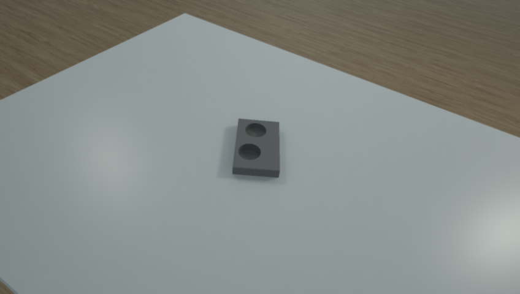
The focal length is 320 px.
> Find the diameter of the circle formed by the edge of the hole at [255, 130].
Around 1.2 in.
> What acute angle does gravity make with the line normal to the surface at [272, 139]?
Around 0°.
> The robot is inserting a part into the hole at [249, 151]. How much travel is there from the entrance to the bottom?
Around 0.5 in.
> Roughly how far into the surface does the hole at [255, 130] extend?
Around 0.4 in.
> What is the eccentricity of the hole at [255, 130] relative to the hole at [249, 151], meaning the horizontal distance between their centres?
Around 1.8 in.
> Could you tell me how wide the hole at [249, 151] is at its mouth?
Around 1.2 in.
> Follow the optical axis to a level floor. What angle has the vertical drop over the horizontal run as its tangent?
Around 45°.
